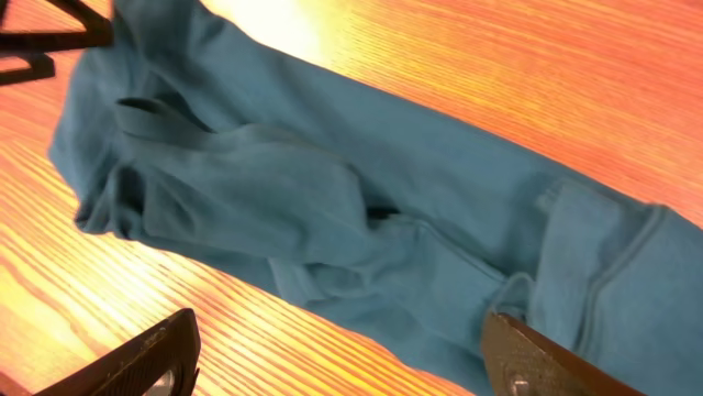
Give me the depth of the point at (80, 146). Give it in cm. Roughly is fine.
29cm
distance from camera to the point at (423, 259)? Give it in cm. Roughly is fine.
24cm
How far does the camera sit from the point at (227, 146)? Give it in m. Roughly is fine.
0.26m
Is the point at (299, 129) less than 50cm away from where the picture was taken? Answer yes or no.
Yes
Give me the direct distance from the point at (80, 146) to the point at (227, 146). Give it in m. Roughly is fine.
0.14m
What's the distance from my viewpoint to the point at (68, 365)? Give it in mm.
321mm
